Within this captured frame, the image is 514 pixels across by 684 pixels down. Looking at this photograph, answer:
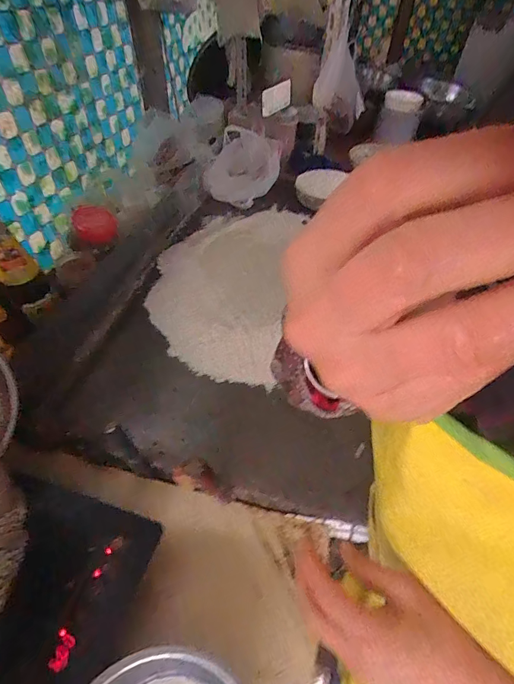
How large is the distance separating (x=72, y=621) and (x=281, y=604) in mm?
243

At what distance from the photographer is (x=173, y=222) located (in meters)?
0.989

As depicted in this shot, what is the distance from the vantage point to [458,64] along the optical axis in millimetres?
2020

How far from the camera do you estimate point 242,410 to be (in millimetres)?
649

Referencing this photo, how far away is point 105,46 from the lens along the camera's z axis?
86.1cm

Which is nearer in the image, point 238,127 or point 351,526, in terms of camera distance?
point 351,526

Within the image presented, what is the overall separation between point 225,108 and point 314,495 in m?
1.298

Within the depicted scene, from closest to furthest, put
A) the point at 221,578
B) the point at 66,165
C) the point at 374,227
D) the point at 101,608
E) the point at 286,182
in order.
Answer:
1. the point at 374,227
2. the point at 101,608
3. the point at 221,578
4. the point at 66,165
5. the point at 286,182

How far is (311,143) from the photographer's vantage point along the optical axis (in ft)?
4.250

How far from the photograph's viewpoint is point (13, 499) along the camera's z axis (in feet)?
1.273

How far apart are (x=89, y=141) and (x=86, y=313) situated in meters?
0.413

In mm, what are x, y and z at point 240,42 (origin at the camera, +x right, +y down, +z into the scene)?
(-56, -1033, 1273)

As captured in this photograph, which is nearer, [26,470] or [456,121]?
[26,470]

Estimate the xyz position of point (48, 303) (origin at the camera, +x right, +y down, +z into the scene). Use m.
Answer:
(-0.366, -0.068, 0.649)

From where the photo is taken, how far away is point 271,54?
127.4 centimetres

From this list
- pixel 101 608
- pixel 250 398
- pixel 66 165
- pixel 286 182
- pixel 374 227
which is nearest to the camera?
pixel 374 227

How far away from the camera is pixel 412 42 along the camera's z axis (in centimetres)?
206.6

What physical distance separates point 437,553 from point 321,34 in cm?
147.2

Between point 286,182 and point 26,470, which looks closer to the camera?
point 26,470

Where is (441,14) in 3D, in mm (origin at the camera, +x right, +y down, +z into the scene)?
(980, -1744, 1964)

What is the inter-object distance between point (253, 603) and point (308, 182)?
108.3 centimetres

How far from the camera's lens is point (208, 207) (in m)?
1.084

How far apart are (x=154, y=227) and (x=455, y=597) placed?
2.943ft
